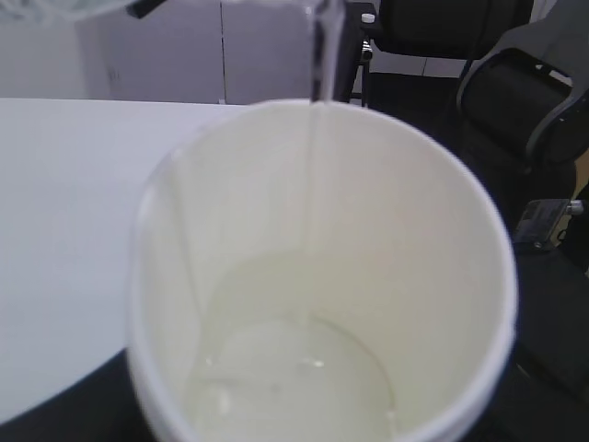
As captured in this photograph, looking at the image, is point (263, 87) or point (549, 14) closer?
point (549, 14)

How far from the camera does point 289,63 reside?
1.781 metres

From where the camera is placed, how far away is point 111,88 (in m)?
1.662

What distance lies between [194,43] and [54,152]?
4.135 feet

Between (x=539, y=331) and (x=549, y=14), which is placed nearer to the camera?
(x=549, y=14)

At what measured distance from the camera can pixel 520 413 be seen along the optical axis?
0.221 ft

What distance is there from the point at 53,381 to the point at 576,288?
0.441 meters

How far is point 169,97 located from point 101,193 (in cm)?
138.4

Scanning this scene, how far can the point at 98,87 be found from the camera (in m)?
1.528

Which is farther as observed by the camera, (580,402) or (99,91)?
(99,91)

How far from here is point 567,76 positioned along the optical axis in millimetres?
329

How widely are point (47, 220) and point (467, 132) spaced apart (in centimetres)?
41.1

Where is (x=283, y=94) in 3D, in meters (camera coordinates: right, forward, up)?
(-0.045, 1.862, 0.459)

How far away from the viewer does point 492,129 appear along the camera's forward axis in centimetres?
37.6

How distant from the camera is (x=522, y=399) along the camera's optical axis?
0.072 meters

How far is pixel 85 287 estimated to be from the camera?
390mm

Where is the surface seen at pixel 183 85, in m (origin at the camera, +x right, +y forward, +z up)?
(-0.432, 1.768, 0.470)

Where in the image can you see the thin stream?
(314,138)
